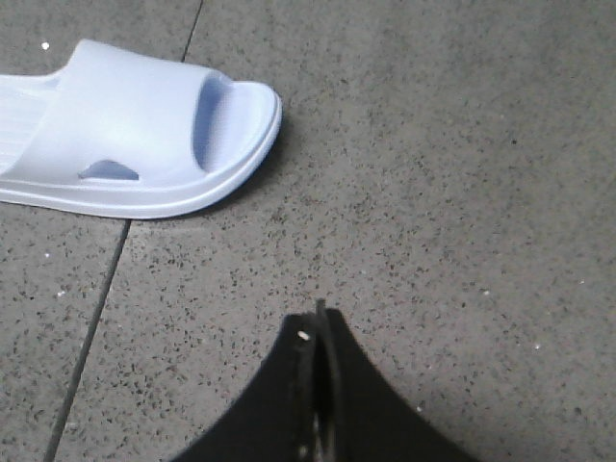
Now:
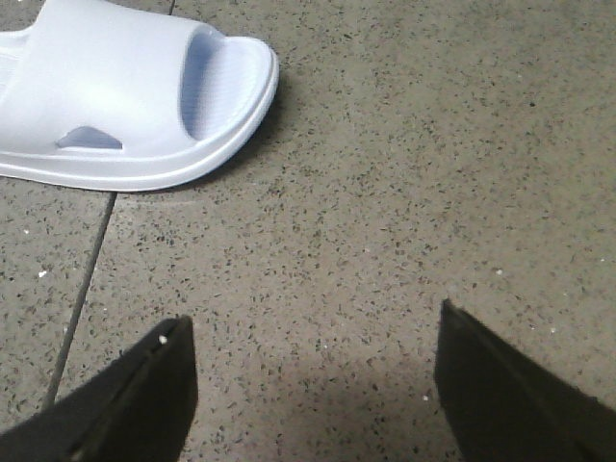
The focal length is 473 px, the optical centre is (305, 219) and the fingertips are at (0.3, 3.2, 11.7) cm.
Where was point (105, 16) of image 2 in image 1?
[126, 63]
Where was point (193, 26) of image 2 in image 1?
[205, 72]
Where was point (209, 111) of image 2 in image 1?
[218, 146]
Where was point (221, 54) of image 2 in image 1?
[230, 97]
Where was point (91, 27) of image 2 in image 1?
[114, 73]
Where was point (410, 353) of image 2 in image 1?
[404, 367]
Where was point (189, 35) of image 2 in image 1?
[201, 80]
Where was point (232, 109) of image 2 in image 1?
[240, 145]
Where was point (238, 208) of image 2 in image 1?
[243, 234]
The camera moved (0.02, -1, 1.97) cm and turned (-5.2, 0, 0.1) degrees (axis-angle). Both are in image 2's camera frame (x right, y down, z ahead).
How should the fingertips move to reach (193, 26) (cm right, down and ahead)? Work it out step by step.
Match in image 1: (205, 72)
Lens distortion: small
Without the rotation = (205, 72) rotated by (5.2, 0, -0.1) degrees = (201, 24)
Shift in x = 201 - 193 = 8 px, too small to triangulate
Depth ≈ 26.1 cm
Right of the camera = (x - centre x) × depth / focal length = (193 - 305) × 26.1 / 473 = -6.2 cm
Down from the camera = (y - centre y) × depth / focal length = (26 - 219) × 26.1 / 473 = -10.6 cm
From the fingertips = (right, down, depth) - fingertips = (-6.2, -10.6, 26.1) - (0.3, 3.2, 11.7) = (-6.5, -13.8, 14.4) cm
Between the fingers? no
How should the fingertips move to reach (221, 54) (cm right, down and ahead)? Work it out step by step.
Match in image 1: (230, 97)
Lens distortion: small
Without the rotation = (230, 97) rotated by (5.2, 0, -0.1) degrees = (228, 50)
Shift in x = 228 - 221 = 7 px, too small to triangulate
Depth ≈ 27.7 cm
Right of the camera = (x - centre x) × depth / focal length = (221 - 305) × 27.7 / 473 = -4.9 cm
Down from the camera = (y - centre y) × depth / focal length = (54 - 219) × 27.7 / 473 = -9.7 cm
From the fingertips = (right, down, depth) - fingertips = (-4.9, -9.7, 27.7) - (0.3, 3.2, 11.7) = (-5.2, -12.9, 16.0) cm
Between the fingers? no
